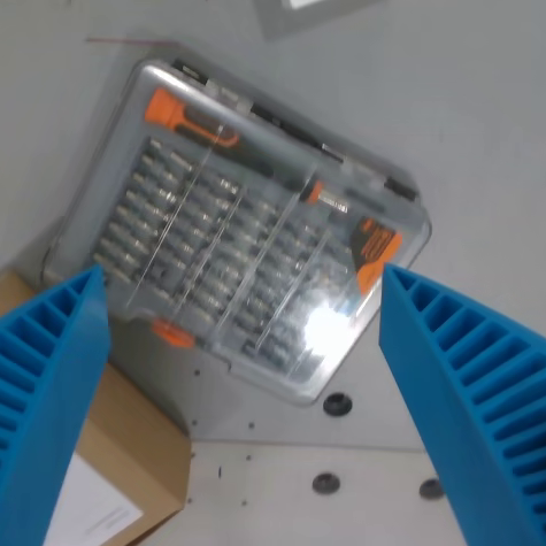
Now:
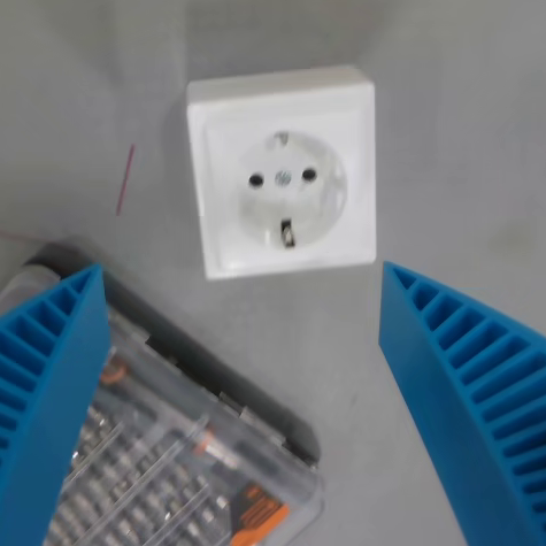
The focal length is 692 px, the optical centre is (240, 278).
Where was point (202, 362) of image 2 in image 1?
[300, 127]
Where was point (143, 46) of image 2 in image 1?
out of view
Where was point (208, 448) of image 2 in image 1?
[320, 197]
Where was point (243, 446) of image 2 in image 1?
[350, 191]
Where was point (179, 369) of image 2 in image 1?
[282, 129]
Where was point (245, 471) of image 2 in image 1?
[357, 210]
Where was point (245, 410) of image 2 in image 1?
[346, 158]
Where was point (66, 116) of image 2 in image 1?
out of view
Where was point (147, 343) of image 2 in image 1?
[252, 110]
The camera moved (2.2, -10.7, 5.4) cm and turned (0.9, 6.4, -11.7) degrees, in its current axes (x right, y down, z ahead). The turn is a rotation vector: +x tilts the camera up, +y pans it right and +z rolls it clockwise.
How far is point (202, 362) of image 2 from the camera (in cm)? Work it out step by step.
In image 1: (300, 127)
Lens distortion: small
Without the rotation = (300, 127) rotated by (-0.9, -6.4, 11.7) degrees = (251, 146)
Shift in y = 146 - 362 = -216 px
Pixels from centre = 146 - 278 = -132 px
Depth = (focal length * move down - pixels from centre * move ahead) / shift = (692 * (-10.7) - (-132) * 5.4) / (-216) = (-7404.4 - (-712.8)) / (-216) = -6691.6 / (-216) = 31.0 cm
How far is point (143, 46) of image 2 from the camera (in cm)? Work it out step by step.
In image 1: out of view, so can't triangulate
Estimated depth ≈ 26.1 cm
